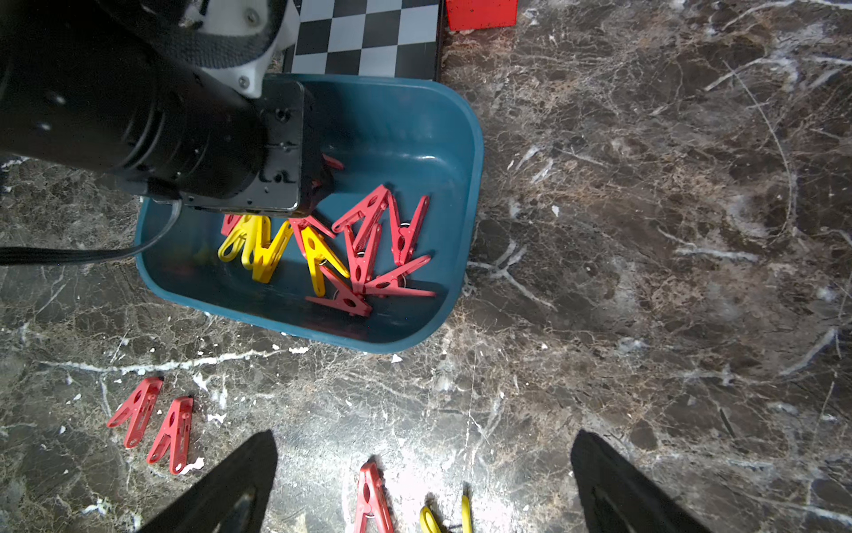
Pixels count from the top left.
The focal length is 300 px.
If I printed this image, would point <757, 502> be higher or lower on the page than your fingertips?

In the image, point <757, 502> appears lower than the fingertips.

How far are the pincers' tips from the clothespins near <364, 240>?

I'd put it at 177 millimeters.

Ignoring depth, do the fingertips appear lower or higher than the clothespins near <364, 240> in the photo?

In the photo, the fingertips appear lower than the clothespins near <364, 240>.

